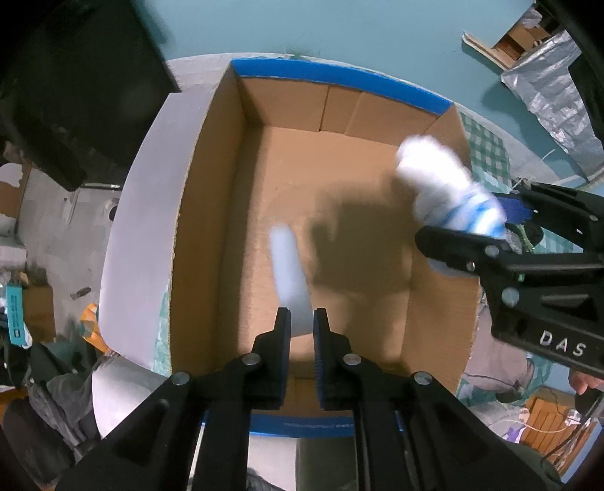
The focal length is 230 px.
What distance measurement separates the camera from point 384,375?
0.07m

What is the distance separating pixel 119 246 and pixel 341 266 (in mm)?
279

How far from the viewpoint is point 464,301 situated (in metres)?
0.16

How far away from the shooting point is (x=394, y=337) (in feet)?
0.81

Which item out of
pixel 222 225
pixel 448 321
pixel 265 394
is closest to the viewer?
pixel 265 394

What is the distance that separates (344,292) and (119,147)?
81.0 centimetres

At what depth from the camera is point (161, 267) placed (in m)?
0.23

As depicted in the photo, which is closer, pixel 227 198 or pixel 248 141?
pixel 227 198

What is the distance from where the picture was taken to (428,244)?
110mm

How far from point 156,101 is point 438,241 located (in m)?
1.01

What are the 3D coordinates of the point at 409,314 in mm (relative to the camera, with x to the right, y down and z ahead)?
(127, 71, 244)

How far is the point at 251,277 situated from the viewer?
0.795 ft

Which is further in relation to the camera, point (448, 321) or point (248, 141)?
point (248, 141)

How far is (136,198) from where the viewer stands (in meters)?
0.24

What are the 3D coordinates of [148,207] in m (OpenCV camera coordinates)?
(-0.189, -0.058, 0.238)

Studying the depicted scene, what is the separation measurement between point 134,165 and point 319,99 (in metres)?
0.26

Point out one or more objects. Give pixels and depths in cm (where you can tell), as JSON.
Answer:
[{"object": "open cardboard box", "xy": [211, 181], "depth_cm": 18.5}, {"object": "dark cabinet", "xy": [83, 76]}, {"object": "pale white soft roll", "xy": [289, 264], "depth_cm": 12.3}]

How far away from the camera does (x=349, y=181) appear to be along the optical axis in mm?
259
